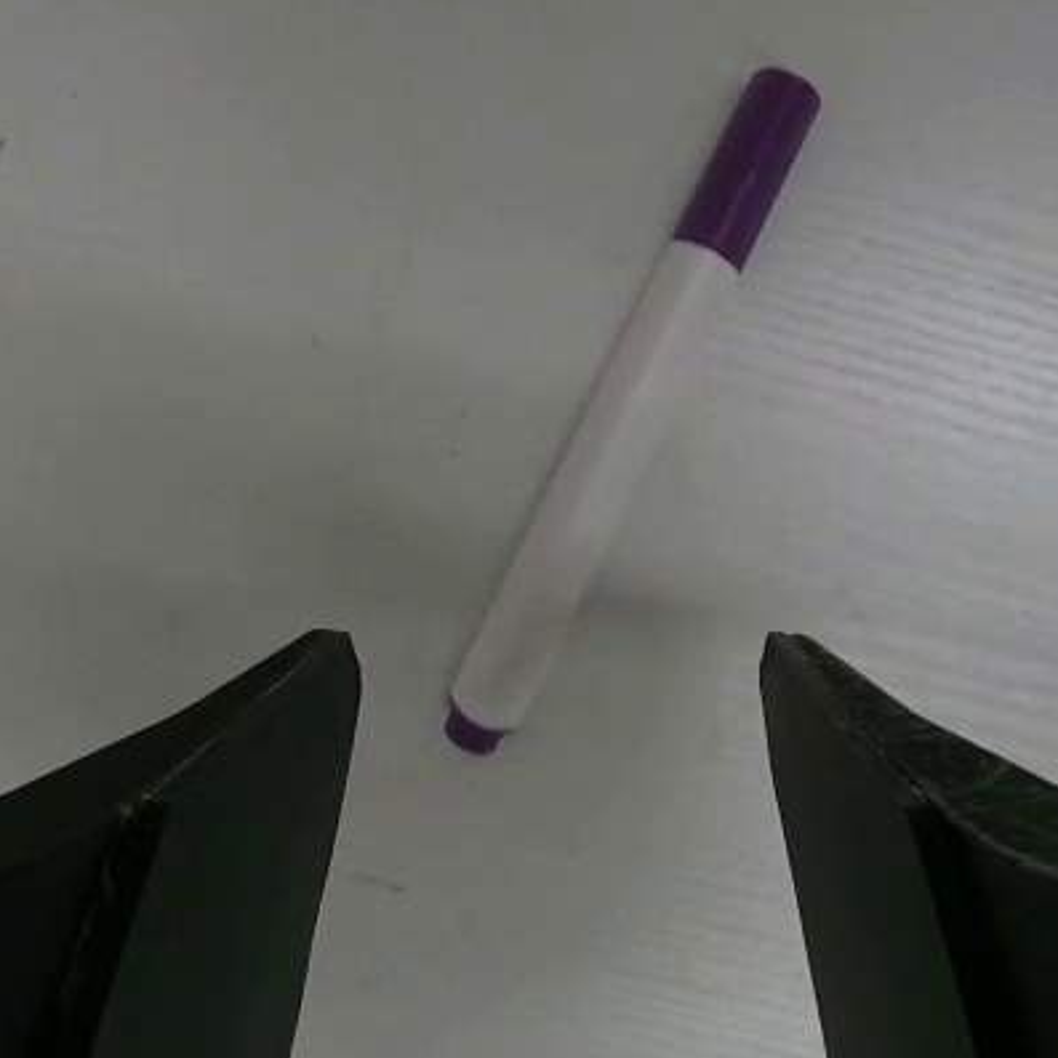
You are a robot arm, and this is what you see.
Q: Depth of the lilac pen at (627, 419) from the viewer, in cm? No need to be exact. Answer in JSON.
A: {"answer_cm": 18}
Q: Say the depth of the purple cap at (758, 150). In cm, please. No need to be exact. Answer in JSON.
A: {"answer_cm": 16}
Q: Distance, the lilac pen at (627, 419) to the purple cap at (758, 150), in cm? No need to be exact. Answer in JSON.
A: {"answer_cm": 5}
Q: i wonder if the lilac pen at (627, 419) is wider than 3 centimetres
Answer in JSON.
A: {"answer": false}
